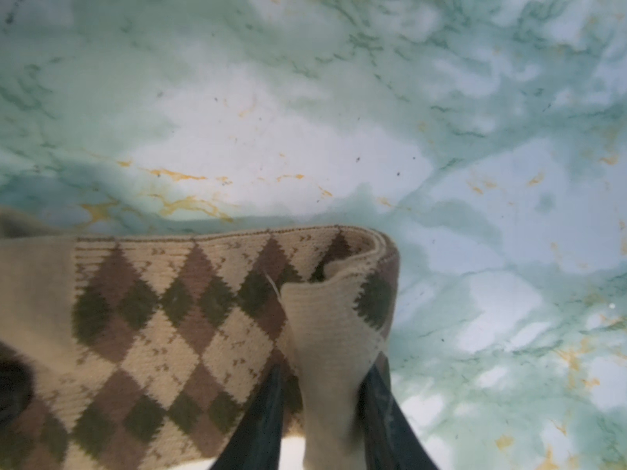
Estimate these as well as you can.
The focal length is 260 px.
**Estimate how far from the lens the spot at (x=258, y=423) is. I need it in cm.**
6.8 centimeters

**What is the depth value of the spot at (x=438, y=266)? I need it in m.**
0.114 meters

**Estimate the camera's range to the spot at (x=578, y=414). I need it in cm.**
13.7 centimeters

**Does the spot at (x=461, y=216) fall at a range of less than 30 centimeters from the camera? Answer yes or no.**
yes

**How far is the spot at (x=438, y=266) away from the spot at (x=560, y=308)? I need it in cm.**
6.9 centimeters

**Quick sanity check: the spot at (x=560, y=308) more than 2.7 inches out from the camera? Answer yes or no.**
yes

